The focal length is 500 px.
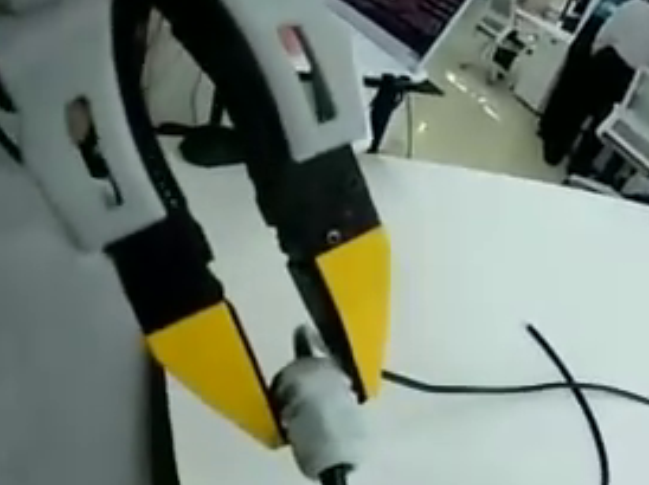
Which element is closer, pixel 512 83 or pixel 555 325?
pixel 555 325

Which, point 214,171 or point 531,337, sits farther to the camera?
point 214,171

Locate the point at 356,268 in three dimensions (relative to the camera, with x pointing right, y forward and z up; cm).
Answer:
(0.8, 12.4, -0.6)

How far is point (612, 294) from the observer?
0.635m

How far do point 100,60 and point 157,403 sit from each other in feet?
0.957

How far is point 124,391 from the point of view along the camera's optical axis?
32.8cm

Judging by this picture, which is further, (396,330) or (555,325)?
(555,325)

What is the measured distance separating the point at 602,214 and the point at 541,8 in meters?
4.909

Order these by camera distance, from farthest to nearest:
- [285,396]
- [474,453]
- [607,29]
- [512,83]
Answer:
[512,83]
[607,29]
[474,453]
[285,396]

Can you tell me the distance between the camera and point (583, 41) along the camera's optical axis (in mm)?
2872

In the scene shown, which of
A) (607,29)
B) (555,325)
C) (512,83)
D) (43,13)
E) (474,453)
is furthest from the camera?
(512,83)

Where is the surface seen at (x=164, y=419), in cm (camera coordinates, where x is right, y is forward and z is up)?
(-11.6, 32.8, -12.4)

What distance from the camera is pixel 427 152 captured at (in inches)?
111.95

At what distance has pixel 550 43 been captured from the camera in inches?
156.57

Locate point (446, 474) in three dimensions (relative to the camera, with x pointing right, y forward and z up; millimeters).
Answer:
(93, 346, -177)

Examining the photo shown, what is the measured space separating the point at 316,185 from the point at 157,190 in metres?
0.037

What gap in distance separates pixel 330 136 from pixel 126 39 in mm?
55

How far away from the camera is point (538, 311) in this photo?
1.799ft

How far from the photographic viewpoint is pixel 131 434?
1.000 feet

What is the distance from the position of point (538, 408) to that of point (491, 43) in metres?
4.833

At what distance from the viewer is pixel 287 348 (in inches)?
15.89

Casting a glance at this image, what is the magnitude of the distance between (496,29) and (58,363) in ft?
16.644

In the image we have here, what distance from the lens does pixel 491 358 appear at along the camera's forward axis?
18.21 inches
